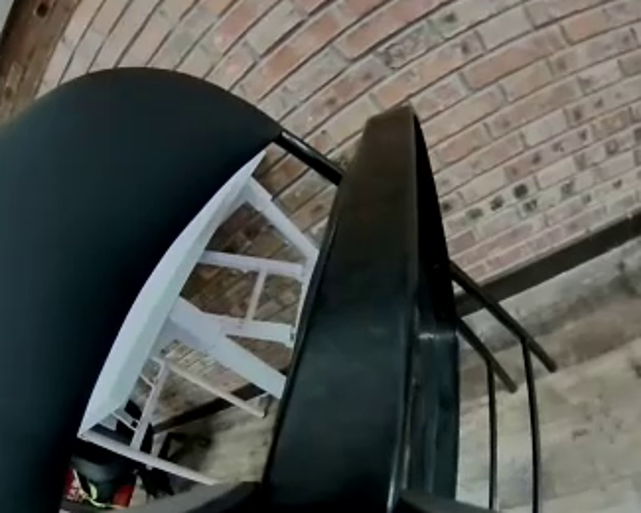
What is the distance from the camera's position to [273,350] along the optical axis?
3.504ft

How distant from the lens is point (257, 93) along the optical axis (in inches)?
23.58

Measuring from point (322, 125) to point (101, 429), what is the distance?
130.6 cm

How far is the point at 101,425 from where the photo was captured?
90.0 centimetres

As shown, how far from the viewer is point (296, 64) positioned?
22.23 inches

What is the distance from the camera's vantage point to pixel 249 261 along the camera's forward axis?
56.4 cm

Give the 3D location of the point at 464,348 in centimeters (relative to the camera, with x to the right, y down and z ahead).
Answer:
(42.9, 25.3, 80.4)

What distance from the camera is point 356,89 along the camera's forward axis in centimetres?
58.8

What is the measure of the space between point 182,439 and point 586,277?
189.6 centimetres

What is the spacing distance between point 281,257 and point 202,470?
1.138m

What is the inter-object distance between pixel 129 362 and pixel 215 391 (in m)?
0.976

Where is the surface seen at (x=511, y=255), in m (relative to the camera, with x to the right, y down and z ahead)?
(0.533, -0.025, 0.775)

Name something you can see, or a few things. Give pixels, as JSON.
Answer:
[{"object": "taller panel", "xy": [34, 275]}, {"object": "shorter panel", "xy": [357, 346]}]

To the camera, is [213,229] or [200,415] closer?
[213,229]

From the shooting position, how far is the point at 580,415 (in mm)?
475

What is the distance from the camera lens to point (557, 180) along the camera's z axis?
25.10 inches

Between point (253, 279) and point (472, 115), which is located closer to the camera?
point (472, 115)

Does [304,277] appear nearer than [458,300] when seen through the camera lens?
Yes
